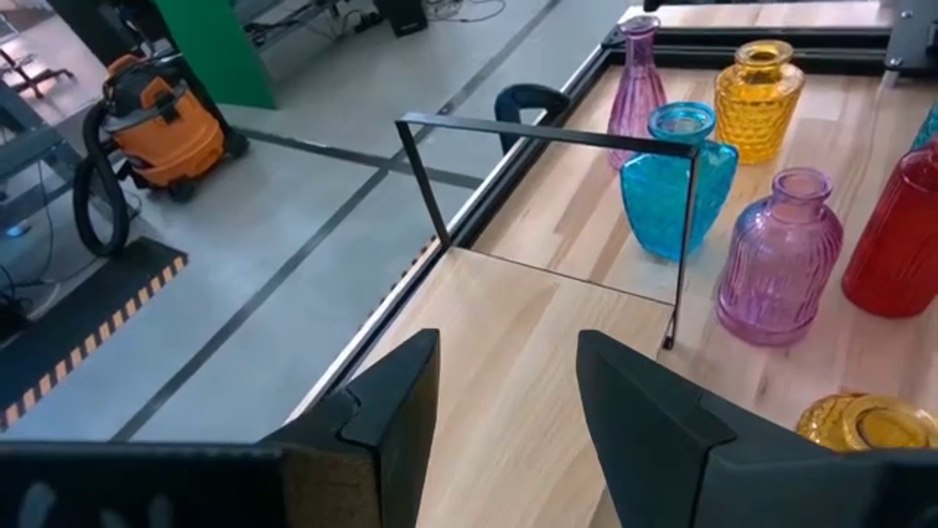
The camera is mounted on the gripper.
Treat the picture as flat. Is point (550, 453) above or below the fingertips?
Below.
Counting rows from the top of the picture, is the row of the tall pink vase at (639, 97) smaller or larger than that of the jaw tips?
Smaller.
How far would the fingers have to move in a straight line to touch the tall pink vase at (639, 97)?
0.41 m.
